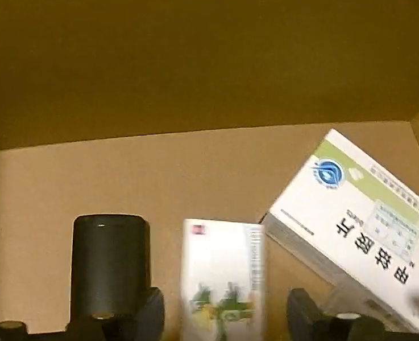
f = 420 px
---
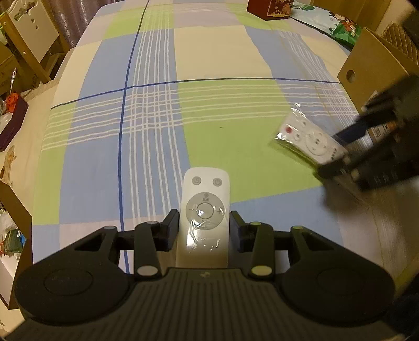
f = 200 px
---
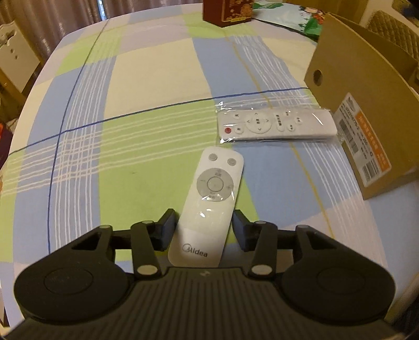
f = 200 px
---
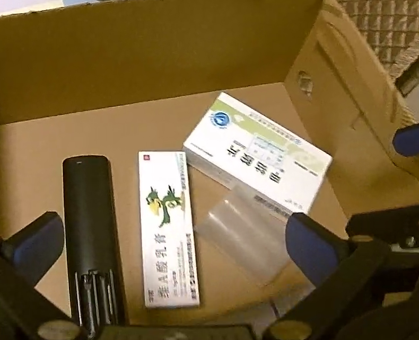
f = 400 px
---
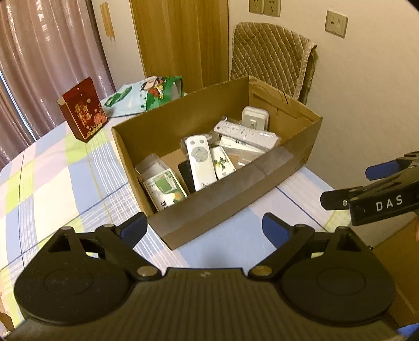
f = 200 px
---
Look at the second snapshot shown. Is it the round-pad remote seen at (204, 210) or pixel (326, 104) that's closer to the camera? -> the round-pad remote seen at (204, 210)
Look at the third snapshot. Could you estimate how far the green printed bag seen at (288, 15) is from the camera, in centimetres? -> 34.5 centimeters
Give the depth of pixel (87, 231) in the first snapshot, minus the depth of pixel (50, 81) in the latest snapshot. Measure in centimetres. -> -80.0 centimeters
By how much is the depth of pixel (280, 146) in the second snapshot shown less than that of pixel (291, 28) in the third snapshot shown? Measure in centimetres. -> 16.5 centimeters
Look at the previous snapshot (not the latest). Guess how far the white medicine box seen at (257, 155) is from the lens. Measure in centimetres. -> 33.6 centimeters
